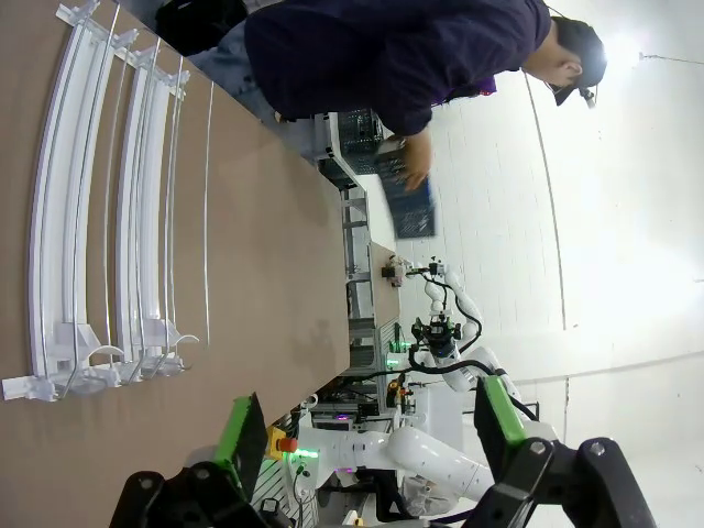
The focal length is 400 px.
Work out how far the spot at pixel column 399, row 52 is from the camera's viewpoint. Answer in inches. Estimated at 26.3in.
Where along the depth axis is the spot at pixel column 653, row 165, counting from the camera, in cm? Its depth is about 357.3cm.
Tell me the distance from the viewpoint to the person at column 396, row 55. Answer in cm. Roughly 67.1cm.
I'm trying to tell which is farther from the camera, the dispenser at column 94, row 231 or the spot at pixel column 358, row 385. Probably the spot at pixel column 358, row 385.
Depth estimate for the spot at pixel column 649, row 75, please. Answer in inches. The depth is 136.0in.
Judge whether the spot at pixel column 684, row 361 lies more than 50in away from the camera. yes
